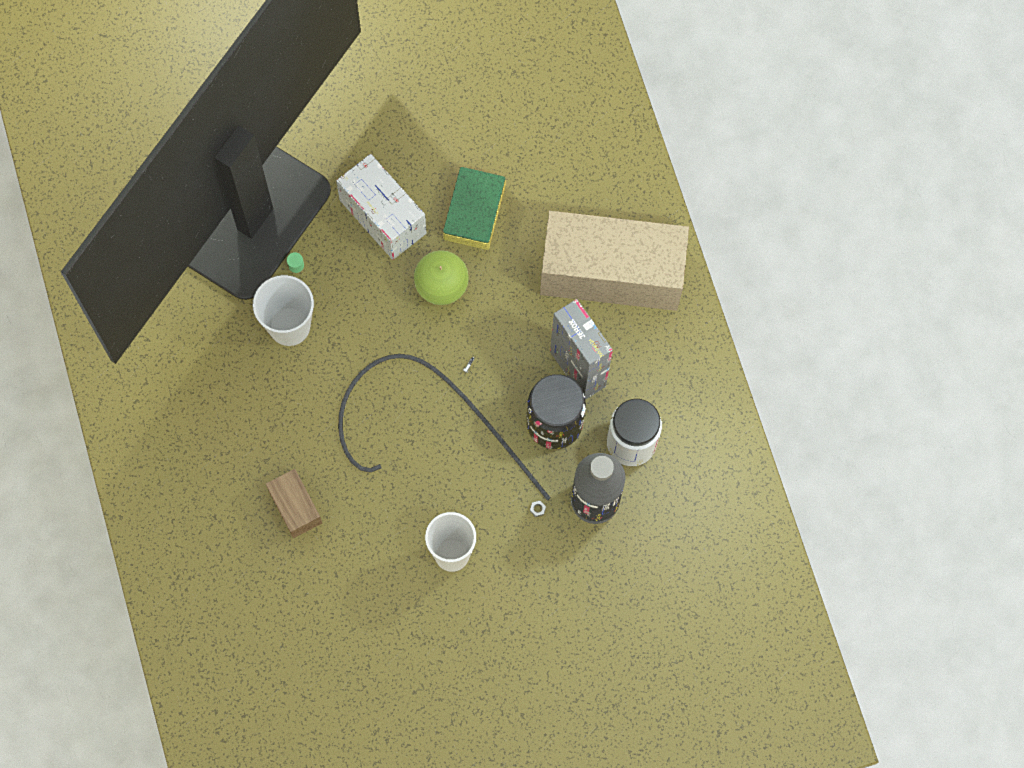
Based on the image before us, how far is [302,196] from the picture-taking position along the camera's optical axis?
312.6 centimetres

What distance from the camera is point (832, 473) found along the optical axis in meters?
3.707

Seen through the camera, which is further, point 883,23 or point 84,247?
point 883,23

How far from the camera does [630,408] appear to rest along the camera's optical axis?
115.41 inches

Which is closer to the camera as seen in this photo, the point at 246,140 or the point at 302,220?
the point at 246,140

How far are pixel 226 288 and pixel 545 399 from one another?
0.501m

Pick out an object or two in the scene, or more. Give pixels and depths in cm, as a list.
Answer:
- sponge (474, 208): 309.8 cm
- cup (451, 540): 299.1 cm

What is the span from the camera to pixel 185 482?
301.5cm

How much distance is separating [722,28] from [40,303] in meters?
1.312

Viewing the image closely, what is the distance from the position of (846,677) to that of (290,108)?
3.586ft

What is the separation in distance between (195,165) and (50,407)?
1.045 meters

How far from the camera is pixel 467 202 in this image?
10.173 feet

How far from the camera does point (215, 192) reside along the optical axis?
115.66 inches

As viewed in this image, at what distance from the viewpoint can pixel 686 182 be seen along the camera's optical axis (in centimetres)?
385.5

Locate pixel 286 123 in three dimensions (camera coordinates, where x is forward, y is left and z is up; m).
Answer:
(3.044, 0.316, 0.365)

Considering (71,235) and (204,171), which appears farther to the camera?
(71,235)

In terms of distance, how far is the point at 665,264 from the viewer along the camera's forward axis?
3010mm

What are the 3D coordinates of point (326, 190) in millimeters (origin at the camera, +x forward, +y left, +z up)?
(3129, 267, 278)
